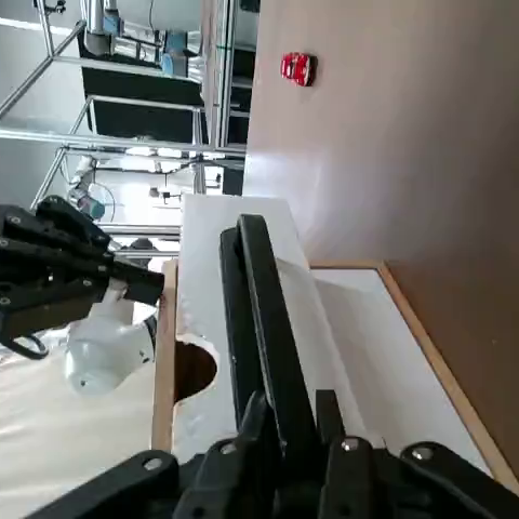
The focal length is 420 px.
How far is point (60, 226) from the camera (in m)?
0.305
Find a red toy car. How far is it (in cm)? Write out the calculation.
Pixel: (297, 64)
Opposite edges: (295, 82), (299, 54)
Apparent size = sqrt((299 - 295)^2 + (82 - 54)^2) = 28 px
True size: about 4.3 cm
Depth = focal length * true size / apparent size = 420 * 4.3 / 28 = 64.5 cm
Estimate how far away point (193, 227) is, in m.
0.280
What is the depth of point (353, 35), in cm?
49.8
